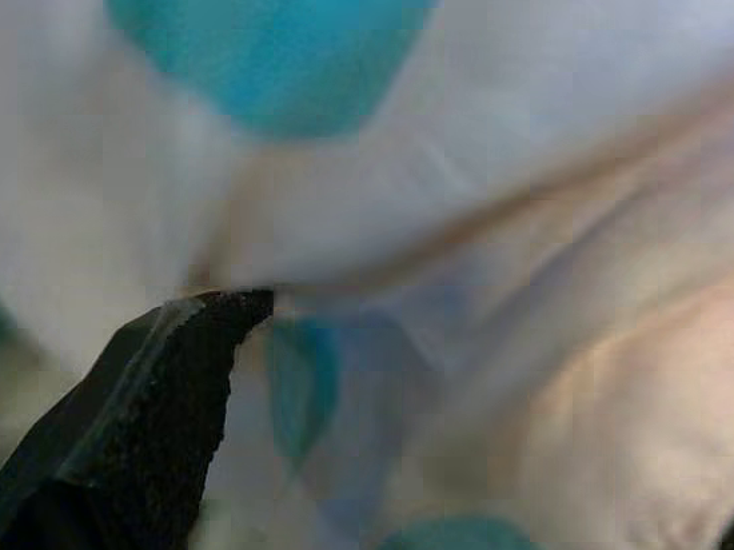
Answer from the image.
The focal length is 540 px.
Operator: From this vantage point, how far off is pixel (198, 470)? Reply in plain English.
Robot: Close to 0.085 metres.
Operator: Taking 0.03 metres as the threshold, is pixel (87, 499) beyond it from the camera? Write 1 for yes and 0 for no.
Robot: 1
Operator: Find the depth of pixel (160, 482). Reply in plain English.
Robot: The depth is 0.073 metres.
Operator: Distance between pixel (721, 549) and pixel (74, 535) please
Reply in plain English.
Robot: Close to 0.077 metres.
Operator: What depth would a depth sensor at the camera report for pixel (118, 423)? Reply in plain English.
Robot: It's about 0.064 metres away.
